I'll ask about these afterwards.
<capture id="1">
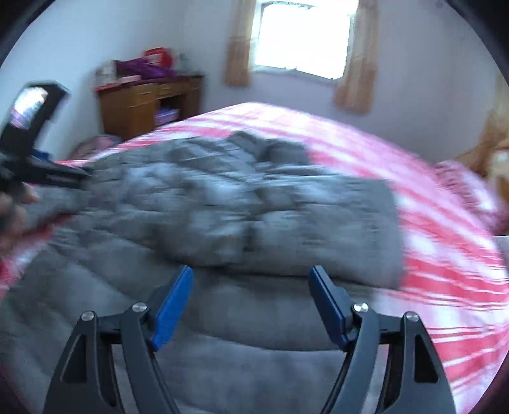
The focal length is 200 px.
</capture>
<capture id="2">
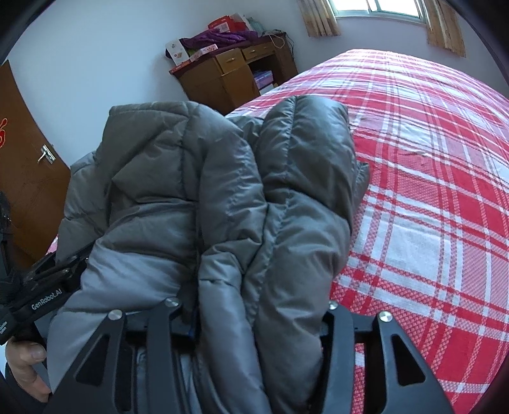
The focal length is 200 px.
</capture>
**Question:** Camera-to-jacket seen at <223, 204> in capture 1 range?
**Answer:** ~22.5 centimetres

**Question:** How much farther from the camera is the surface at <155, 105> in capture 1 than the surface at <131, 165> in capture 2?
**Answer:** 125.6 centimetres

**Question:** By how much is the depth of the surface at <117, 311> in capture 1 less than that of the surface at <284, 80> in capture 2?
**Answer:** 148.9 centimetres

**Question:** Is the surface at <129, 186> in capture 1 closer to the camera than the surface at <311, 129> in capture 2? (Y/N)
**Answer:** N

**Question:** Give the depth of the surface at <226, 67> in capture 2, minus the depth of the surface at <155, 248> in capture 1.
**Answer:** 94.6 centimetres

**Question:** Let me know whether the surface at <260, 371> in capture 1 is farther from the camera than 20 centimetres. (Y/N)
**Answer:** N

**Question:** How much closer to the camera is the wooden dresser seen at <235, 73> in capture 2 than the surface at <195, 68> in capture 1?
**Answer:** 58.8 centimetres

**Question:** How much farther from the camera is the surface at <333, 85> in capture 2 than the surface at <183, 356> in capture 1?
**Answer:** 18.7 centimetres

